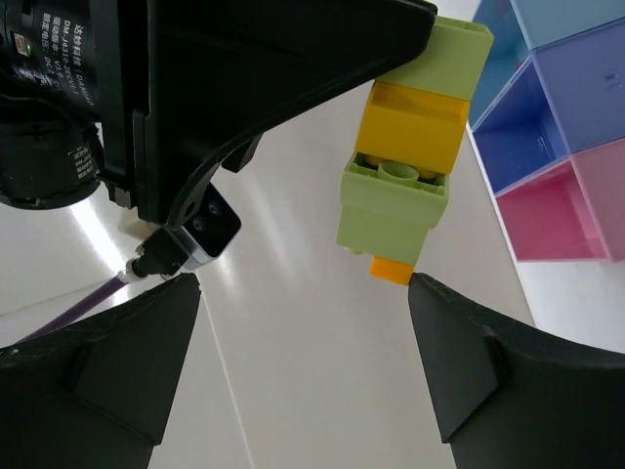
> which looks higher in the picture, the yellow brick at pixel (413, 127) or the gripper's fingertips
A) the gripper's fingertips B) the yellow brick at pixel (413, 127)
B)
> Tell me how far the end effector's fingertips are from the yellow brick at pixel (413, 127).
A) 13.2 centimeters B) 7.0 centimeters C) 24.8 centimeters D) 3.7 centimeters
B)
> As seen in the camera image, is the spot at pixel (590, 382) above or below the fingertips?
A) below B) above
A)
